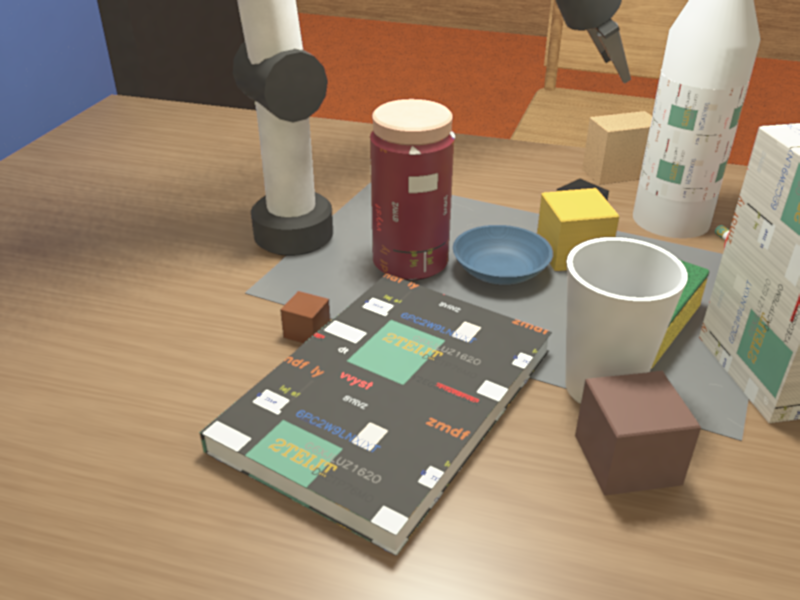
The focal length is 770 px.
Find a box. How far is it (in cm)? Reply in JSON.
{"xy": [616, 147], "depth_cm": 82.4}
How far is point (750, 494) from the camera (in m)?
0.489
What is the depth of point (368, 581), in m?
0.437
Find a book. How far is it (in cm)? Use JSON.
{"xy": [380, 407], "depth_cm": 52.4}
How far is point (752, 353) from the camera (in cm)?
55.0
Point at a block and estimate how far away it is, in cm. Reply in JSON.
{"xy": [635, 432], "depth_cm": 45.9}
